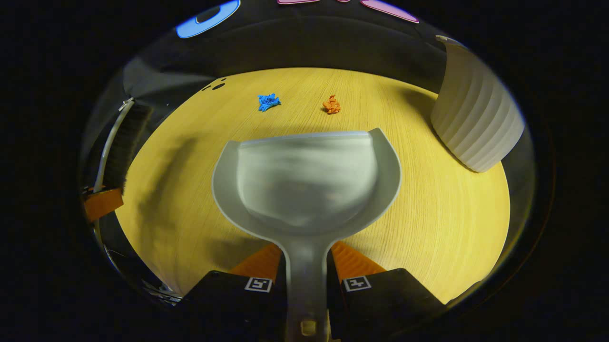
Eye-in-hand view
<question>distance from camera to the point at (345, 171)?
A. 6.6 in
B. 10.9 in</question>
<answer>A</answer>
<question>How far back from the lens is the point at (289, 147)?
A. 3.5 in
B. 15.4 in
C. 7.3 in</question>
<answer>C</answer>
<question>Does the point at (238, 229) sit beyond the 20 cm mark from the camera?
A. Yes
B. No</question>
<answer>B</answer>
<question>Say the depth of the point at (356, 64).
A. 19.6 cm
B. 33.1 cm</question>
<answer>B</answer>
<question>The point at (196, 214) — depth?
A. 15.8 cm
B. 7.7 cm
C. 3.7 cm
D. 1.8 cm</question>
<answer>A</answer>
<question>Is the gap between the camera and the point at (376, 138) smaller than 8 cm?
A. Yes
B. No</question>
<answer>B</answer>
